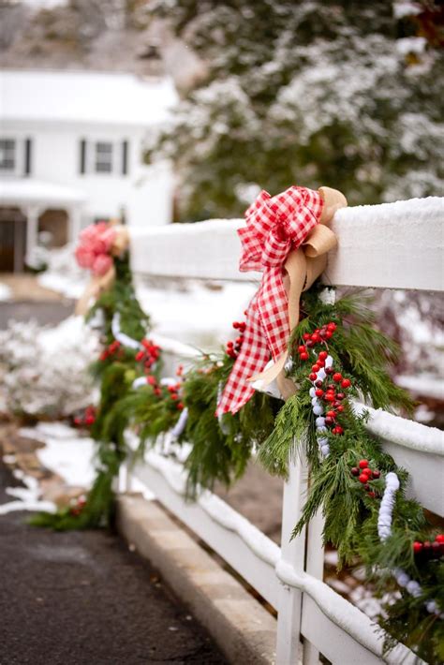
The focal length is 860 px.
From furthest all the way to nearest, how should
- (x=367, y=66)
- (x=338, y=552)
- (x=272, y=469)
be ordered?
1. (x=367, y=66)
2. (x=272, y=469)
3. (x=338, y=552)

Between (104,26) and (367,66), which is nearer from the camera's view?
(367,66)

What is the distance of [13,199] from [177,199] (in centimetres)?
681

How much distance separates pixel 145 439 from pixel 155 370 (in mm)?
559

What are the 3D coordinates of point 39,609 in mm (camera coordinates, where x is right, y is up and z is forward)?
(-751, -1141, 3525)

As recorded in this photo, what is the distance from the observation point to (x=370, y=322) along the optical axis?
2.57 meters

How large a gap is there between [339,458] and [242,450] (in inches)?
32.5

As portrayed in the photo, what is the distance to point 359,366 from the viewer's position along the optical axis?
2338 millimetres

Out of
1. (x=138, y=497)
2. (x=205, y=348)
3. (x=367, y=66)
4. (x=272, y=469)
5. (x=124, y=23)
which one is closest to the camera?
(x=272, y=469)

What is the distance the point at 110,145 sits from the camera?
31547 millimetres

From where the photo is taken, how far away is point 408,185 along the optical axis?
1194 centimetres

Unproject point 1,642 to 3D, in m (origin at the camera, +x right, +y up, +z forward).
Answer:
(-0.81, -1.14, 3.15)

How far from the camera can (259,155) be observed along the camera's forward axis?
13094mm

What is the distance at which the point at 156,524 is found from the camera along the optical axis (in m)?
4.37

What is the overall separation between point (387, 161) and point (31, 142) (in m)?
22.3

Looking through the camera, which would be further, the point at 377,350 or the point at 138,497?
the point at 138,497

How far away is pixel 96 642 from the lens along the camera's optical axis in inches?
126

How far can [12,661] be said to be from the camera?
118 inches

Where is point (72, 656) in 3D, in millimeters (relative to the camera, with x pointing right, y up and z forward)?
(-537, -1163, 3074)

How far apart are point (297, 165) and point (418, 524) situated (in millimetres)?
11320

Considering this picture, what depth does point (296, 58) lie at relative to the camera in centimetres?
1190

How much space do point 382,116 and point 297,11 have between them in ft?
6.28

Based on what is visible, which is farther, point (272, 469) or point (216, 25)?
point (216, 25)
